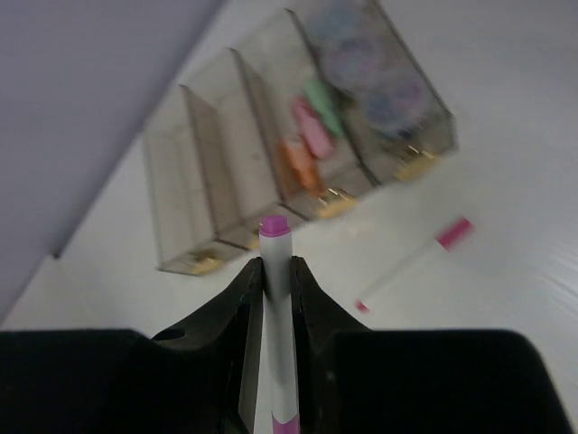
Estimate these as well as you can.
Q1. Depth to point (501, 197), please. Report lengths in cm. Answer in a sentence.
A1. Measured from the camera, point (501, 197) is 29.6 centimetres away.

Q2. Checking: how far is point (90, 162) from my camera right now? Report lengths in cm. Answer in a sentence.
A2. Point (90, 162) has a depth from the camera of 55.1 centimetres.

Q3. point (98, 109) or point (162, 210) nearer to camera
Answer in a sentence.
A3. Looking at point (98, 109) and point (162, 210), the camera sits closer to point (162, 210).

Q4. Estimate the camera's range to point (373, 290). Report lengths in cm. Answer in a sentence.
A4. From where the picture was taken, point (373, 290) is about 32.6 centimetres away.

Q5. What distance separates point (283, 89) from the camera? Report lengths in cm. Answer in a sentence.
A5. Relative to the camera, point (283, 89) sits at a depth of 44.1 centimetres.

